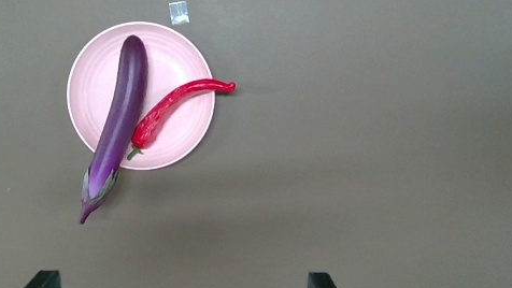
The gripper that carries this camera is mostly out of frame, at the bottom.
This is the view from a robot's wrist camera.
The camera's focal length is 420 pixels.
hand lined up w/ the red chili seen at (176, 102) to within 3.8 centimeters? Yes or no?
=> no
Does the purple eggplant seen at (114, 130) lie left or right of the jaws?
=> left
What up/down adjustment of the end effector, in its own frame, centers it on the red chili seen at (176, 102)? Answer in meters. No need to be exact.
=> 0.06 meters up
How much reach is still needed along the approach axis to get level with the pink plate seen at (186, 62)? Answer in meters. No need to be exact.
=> 0.41 meters
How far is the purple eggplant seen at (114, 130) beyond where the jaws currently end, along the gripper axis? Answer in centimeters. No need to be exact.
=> 37 centimeters
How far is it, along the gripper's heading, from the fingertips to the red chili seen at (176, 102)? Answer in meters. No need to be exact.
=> 0.40 meters
